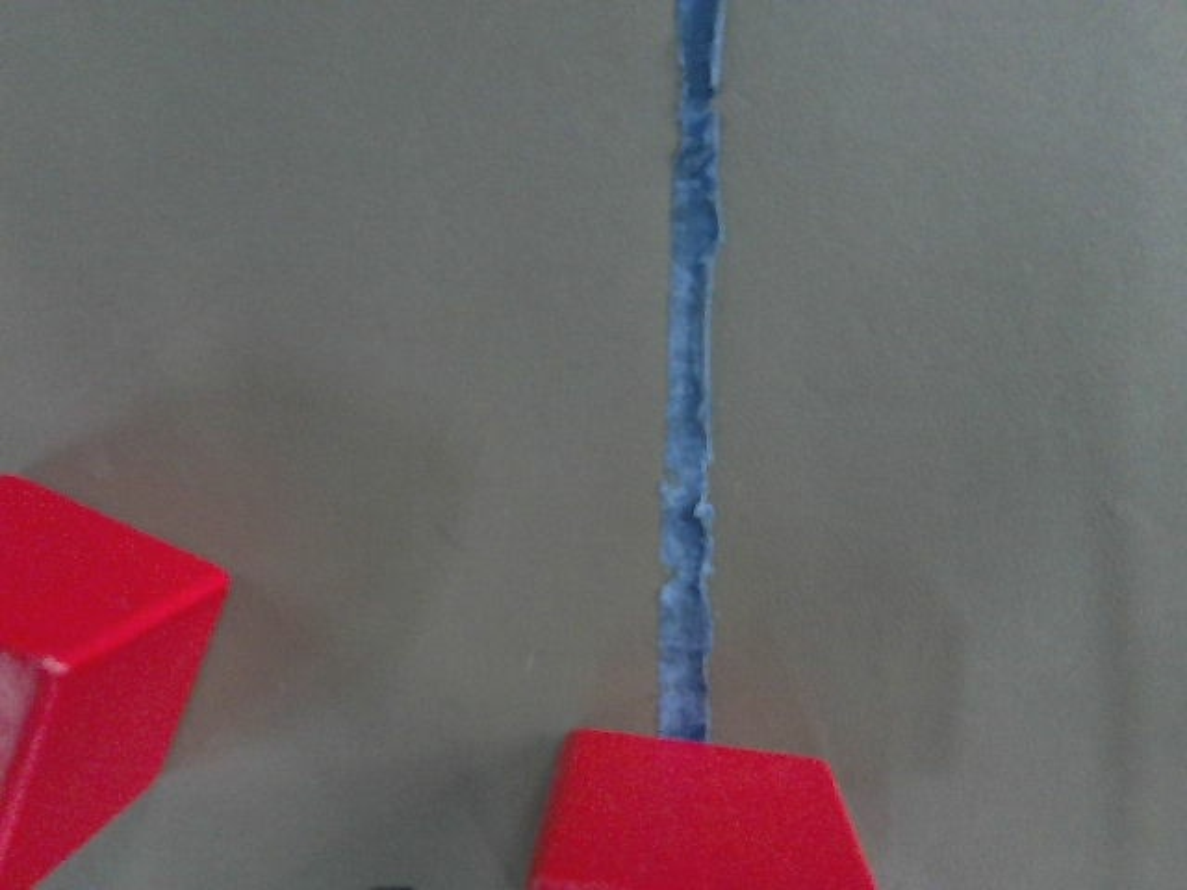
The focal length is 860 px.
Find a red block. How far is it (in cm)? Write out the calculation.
Pixel: (650, 814)
Edge pixels: (549, 810), (844, 810)
Apparent size = 844 - 549 = 295 px
True size: about 5.1 cm
Distance = focal length * true size / apparent size = 860 * 5.1 / 295 = 14.9 cm
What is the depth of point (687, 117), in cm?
15.2
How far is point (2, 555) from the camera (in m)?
0.142
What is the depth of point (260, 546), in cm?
16.9
